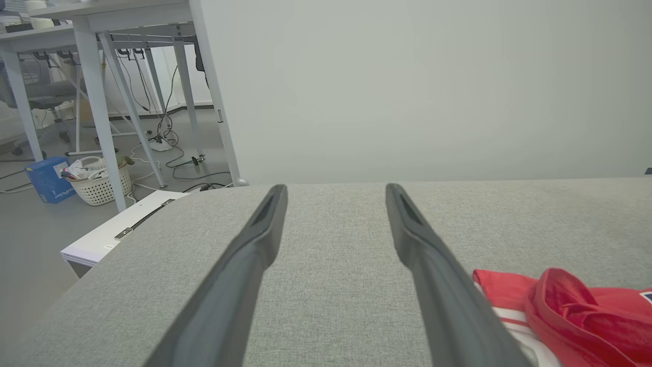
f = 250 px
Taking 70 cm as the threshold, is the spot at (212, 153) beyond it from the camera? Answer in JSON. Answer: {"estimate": true}
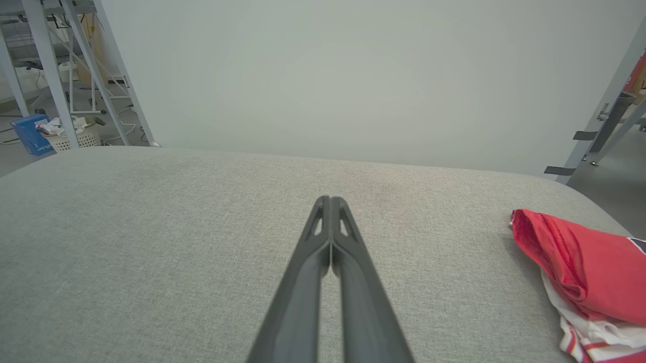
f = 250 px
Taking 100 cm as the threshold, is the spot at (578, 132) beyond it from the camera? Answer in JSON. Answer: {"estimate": false}
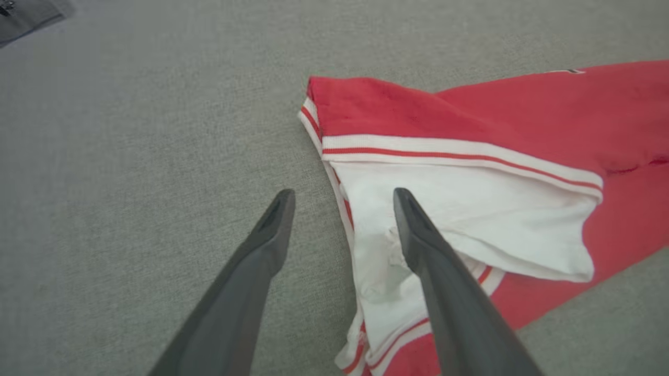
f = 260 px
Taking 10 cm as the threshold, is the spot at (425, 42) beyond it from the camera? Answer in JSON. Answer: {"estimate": true}
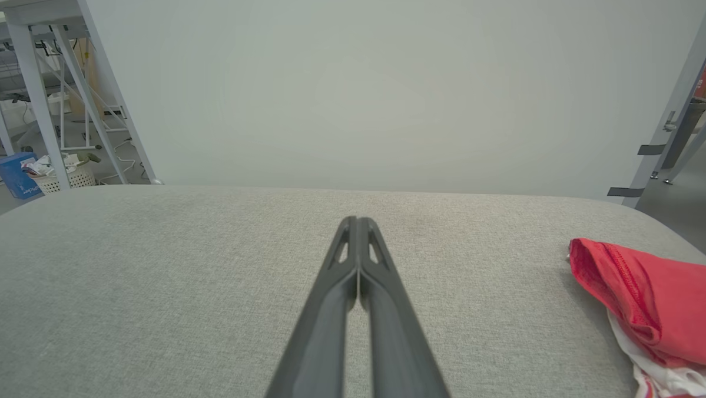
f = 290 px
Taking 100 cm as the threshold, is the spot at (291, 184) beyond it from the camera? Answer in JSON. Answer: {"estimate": false}
